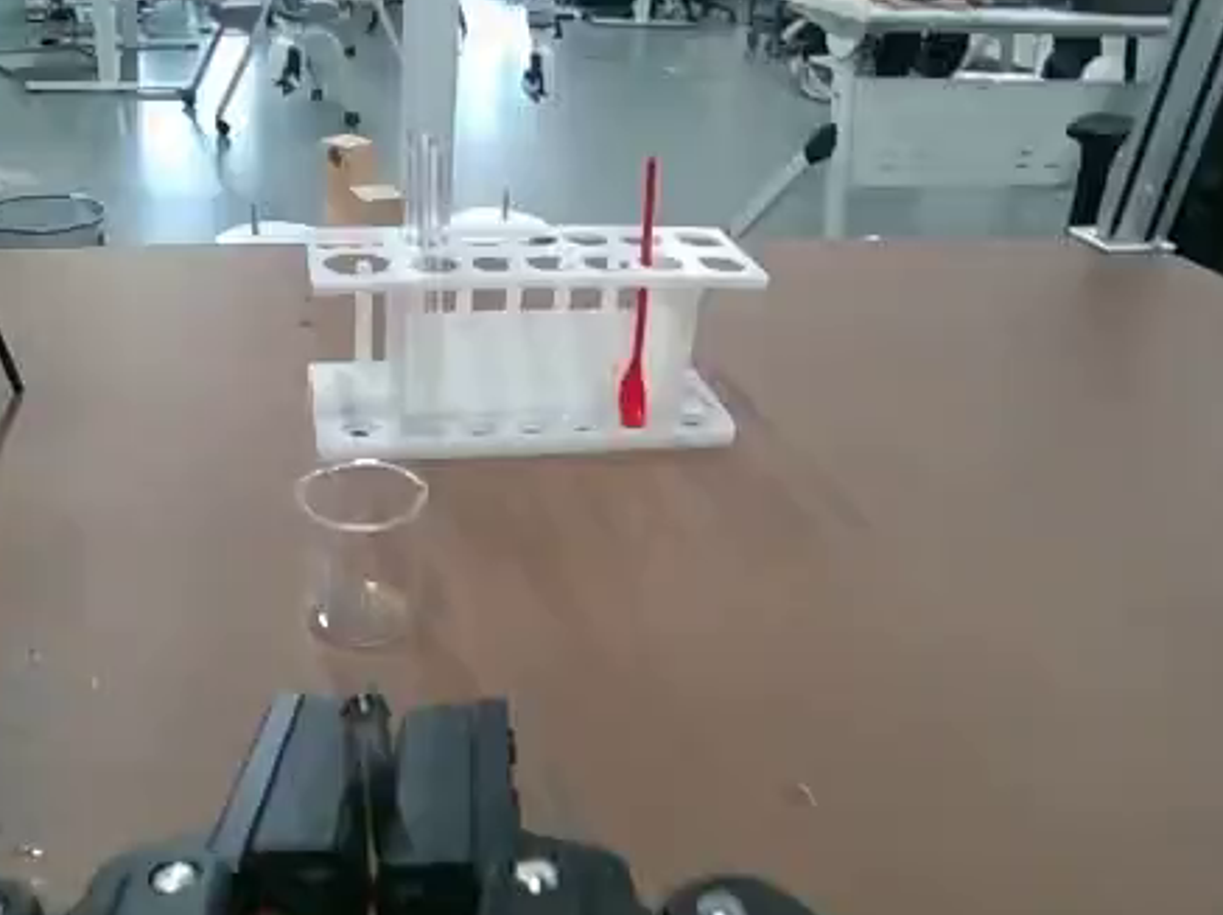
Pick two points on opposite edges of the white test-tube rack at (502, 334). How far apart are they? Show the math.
Real size ≈ 11.1 cm
Edges: (536, 233), (539, 454)
Apparent size = √((539 - 536)² + (454 - 233)²) = 221 px
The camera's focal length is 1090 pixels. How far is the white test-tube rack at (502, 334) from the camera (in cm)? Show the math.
Depth = focal length × real size / apparent size = 1090 × 11.1 / 221 = 54.7 cm
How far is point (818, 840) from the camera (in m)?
0.346
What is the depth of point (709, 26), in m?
6.647
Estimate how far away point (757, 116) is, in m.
4.566
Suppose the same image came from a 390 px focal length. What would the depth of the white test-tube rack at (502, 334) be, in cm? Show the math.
Depth = focal length × real size / apparent size = 390 × 11.1 / 221 = 19.6 cm
